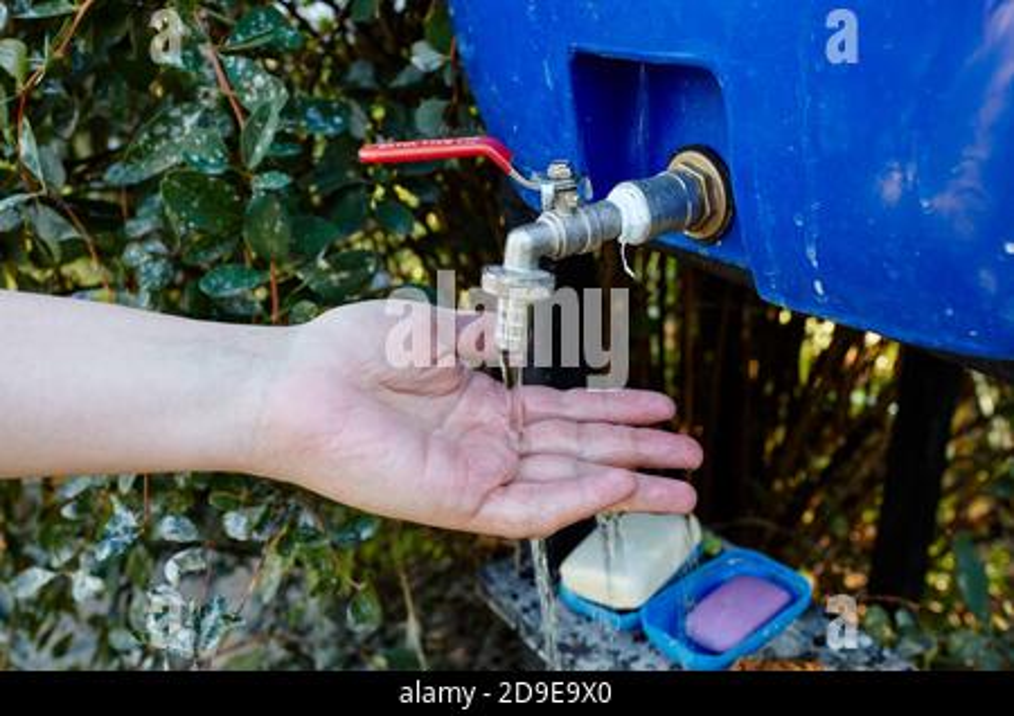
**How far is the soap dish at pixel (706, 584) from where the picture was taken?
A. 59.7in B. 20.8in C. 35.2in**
C. 35.2in

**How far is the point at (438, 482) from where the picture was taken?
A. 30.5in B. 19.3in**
A. 30.5in

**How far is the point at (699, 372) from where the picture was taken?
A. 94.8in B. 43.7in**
B. 43.7in

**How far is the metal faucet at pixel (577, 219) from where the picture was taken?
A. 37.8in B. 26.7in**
B. 26.7in

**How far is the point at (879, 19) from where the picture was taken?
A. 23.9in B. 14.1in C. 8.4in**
A. 23.9in

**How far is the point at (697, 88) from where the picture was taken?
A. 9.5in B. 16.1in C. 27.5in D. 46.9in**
C. 27.5in

